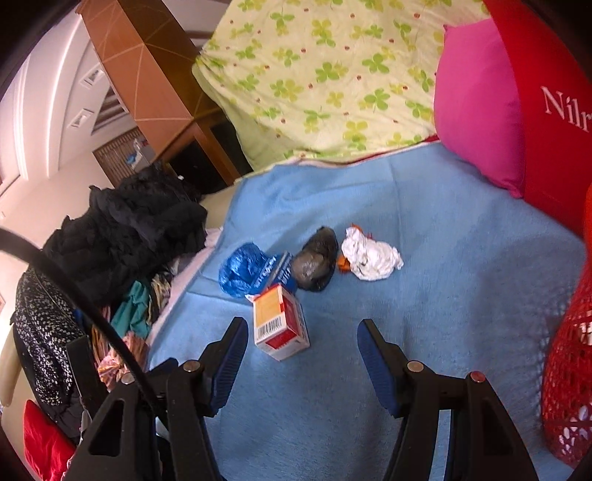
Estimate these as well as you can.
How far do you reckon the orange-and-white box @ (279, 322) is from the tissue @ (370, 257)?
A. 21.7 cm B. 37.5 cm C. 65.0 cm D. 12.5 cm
D. 12.5 cm
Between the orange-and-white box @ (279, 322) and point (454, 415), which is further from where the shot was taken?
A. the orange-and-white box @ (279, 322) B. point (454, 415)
A. the orange-and-white box @ (279, 322)
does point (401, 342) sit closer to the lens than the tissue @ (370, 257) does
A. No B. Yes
B. Yes
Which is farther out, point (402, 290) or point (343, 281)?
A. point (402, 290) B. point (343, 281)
B. point (343, 281)
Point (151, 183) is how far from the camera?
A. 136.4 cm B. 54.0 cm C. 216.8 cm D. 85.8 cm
D. 85.8 cm
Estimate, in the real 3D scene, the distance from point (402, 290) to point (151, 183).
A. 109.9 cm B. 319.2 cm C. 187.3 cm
A. 109.9 cm
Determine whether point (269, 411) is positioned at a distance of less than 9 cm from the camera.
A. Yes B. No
B. No
